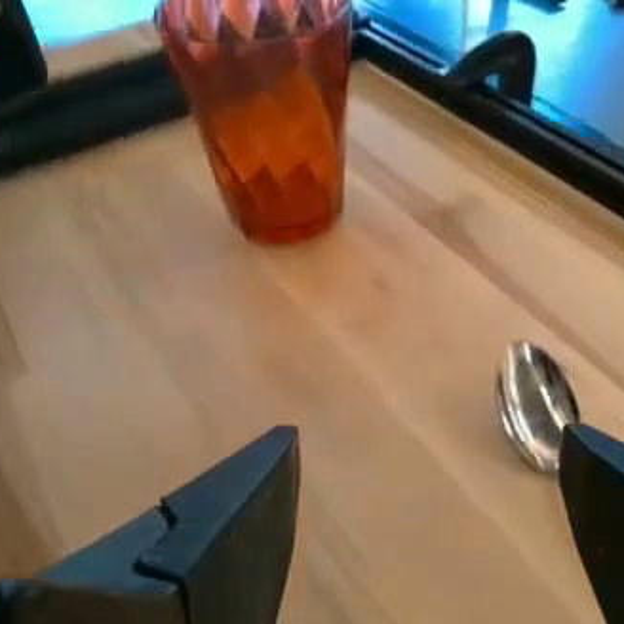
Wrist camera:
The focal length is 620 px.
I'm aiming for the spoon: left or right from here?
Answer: Right
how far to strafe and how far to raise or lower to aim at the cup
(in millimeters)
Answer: Left by 63 mm and up by 82 mm
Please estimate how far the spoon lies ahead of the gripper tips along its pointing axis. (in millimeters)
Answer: 130 mm
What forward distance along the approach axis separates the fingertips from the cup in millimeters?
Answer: 197 mm
